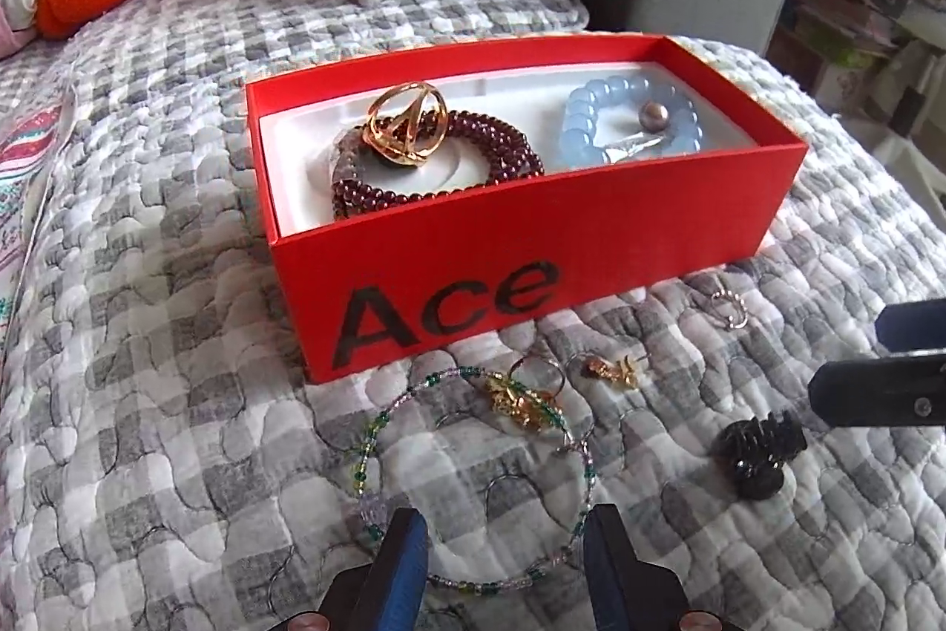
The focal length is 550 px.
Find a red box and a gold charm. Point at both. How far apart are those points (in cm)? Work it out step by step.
Red box: pixel (383, 286), depth ≈ 13.8 cm
Gold charm: pixel (622, 370), depth ≈ 17.0 cm
Offset in the image plane ≈ 7.2 cm
Depth offset = 17.0 - 13.8 = 3.2 cm
Total distance = √(offset in the image plane² + depth offset²) = √(7.2² + 3.2²) = 7.9 cm
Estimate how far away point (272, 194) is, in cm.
13.8
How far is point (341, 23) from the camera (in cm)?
34.3
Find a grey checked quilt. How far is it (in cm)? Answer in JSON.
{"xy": [173, 468], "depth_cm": 13.5}
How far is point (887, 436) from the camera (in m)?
0.165
